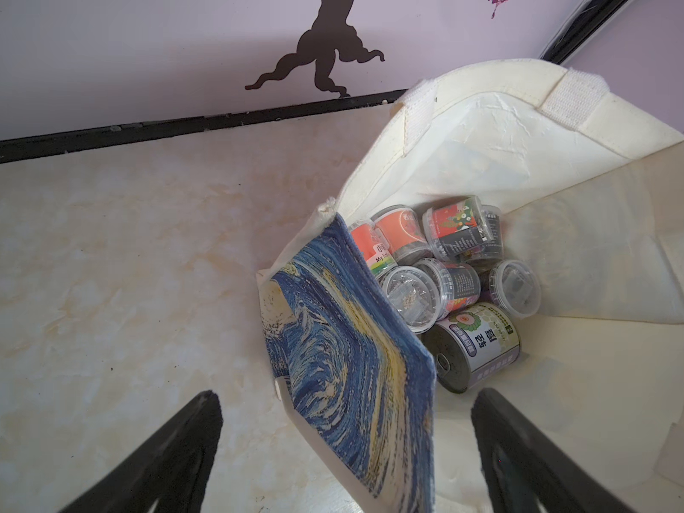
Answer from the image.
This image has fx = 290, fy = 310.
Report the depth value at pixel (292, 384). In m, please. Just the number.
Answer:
0.309
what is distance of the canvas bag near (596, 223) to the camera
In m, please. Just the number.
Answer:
0.303
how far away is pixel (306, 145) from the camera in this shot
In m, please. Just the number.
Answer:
0.473
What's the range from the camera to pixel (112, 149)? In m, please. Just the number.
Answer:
0.388
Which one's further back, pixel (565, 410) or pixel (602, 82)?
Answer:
pixel (565, 410)
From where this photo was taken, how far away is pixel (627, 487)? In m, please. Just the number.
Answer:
0.226
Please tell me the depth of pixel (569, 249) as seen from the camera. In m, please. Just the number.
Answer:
0.333
